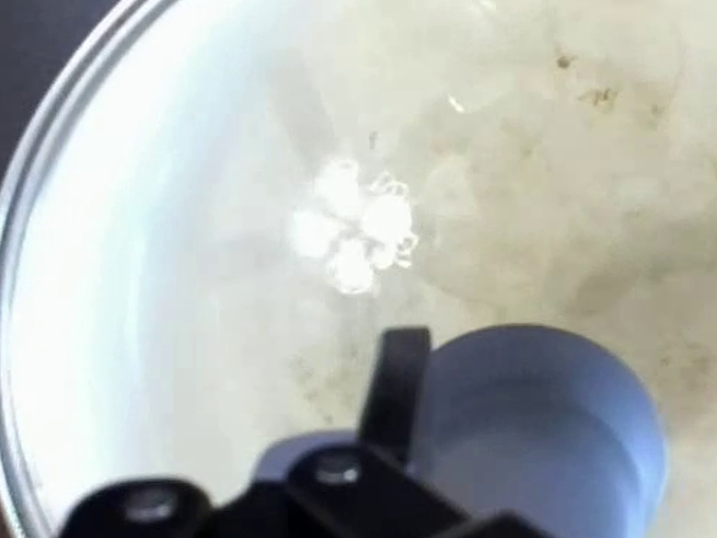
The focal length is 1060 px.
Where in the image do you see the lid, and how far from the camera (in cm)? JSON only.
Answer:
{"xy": [520, 106], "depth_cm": 31.1}

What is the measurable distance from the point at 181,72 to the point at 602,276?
0.138 metres

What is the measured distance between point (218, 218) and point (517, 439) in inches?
5.95

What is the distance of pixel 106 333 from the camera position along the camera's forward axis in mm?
308

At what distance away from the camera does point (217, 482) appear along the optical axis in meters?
0.346

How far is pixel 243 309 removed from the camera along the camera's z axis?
0.341 metres

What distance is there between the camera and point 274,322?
1.123ft

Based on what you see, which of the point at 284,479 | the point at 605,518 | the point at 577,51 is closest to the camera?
the point at 284,479

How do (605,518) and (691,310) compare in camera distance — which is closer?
(605,518)

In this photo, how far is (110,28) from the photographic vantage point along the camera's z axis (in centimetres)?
25.5

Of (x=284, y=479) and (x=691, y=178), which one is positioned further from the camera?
(x=691, y=178)

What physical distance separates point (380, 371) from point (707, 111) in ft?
0.629

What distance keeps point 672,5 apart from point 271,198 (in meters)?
0.132

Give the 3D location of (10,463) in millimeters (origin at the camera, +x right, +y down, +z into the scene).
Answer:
(-88, 50, 290)

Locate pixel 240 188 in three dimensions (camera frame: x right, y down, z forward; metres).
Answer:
(-0.035, -0.024, 0.328)

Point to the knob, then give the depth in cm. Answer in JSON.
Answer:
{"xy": [535, 439], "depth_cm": 20.8}

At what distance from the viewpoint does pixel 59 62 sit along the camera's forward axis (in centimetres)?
33.5

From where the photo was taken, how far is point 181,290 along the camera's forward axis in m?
0.333

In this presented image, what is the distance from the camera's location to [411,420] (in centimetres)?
13.1
